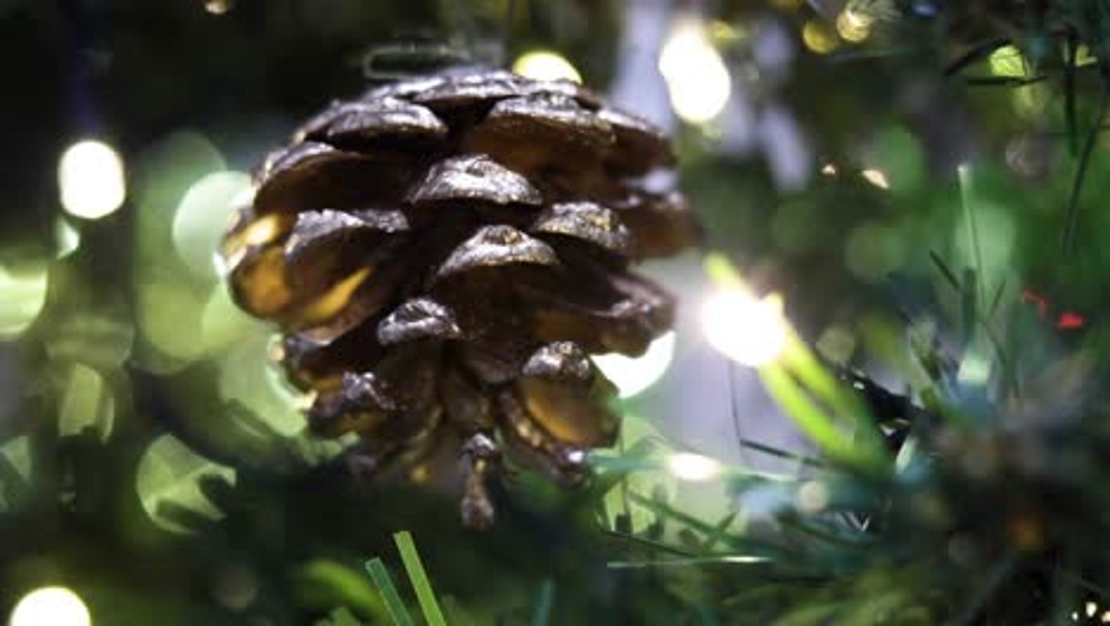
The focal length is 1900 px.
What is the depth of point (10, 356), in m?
0.250
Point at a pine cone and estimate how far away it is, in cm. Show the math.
Position in the image: (461, 269)
Opposite edges: (238, 302), (693, 231)
Apparent size = √((693 − 238)² + (302 − 231)²) = 461 px
Actual size ≈ 5.0 cm
Distance = focal length × actual size / apparent size = 1900 × 5.0 / 461 = 20.6 cm
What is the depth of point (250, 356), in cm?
26.2
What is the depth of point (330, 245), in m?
0.204
